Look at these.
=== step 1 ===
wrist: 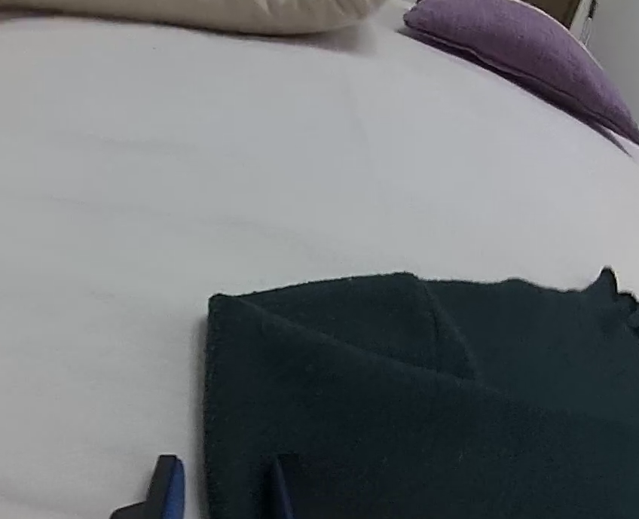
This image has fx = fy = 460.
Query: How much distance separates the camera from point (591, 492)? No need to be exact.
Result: About 125mm.
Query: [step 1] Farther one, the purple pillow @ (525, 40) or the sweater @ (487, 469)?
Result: The purple pillow is farther.
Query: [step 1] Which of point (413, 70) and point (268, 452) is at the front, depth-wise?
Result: Point (268, 452) is nearer.
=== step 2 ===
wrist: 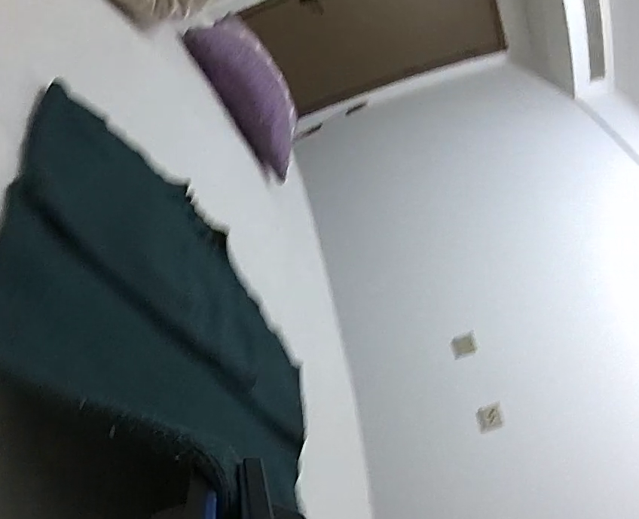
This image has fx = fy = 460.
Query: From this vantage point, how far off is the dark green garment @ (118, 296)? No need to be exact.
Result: 319mm or so.
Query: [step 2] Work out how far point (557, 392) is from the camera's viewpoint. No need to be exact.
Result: Approximately 1592mm.
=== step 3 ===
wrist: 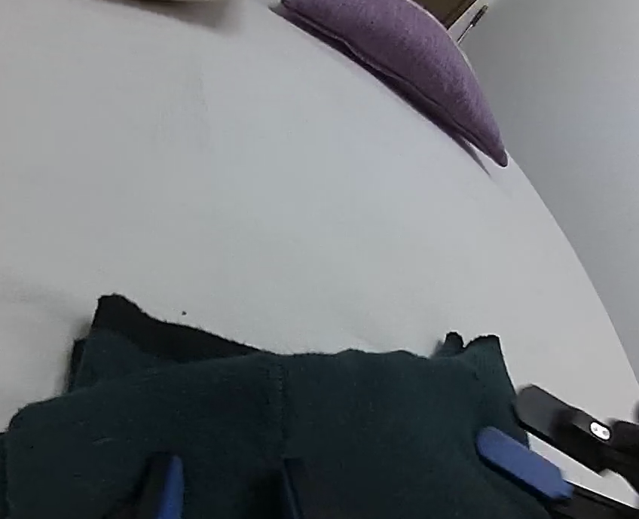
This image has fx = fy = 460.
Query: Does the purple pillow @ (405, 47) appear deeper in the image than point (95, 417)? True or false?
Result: true
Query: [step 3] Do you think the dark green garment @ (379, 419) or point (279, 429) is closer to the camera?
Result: That would be point (279, 429).
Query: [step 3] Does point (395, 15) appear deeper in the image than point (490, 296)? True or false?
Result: true
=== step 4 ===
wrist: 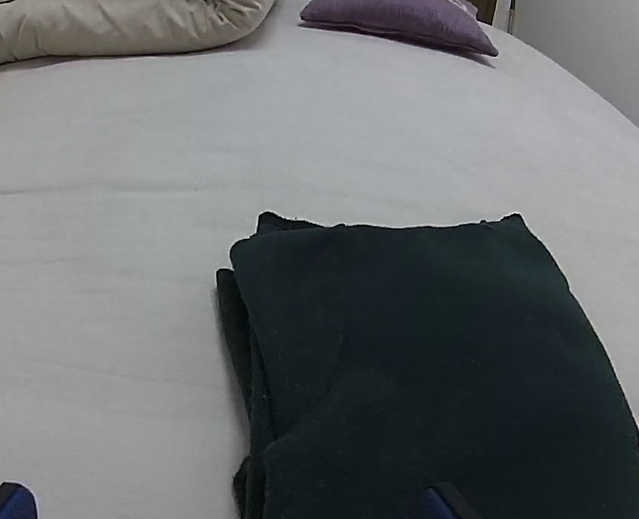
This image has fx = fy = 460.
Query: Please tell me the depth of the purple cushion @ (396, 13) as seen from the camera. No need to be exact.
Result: The depth is 884mm.
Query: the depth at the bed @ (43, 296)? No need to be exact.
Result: I'd say 276mm.
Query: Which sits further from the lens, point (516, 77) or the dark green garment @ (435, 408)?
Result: The more distant is point (516, 77).
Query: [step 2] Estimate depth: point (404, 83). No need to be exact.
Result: That's 3085mm.
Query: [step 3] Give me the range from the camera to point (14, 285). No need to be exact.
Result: Roughly 126mm from the viewpoint.
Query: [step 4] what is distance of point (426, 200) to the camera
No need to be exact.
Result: Approximately 425mm.
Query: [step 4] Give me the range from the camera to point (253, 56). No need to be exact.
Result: The camera is 703mm from point (253, 56).
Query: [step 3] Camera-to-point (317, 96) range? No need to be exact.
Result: It's 425mm away.
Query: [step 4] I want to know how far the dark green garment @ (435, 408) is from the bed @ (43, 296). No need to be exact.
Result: I'd say 257mm.
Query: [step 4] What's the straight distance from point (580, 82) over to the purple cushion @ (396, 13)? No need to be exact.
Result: ~522mm
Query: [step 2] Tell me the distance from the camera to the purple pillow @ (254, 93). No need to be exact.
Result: Maybe 969mm.
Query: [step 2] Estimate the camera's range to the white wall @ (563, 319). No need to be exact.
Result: The depth is 1760mm.
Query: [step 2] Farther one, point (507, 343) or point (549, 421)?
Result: The farther one is point (507, 343).
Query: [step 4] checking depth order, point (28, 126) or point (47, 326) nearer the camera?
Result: Looks like point (47, 326).
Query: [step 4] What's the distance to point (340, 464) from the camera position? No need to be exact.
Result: Looks like 181mm.
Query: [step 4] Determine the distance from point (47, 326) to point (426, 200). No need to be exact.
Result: Estimated: 332mm.
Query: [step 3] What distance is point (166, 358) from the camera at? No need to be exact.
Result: Somewhere near 140mm.
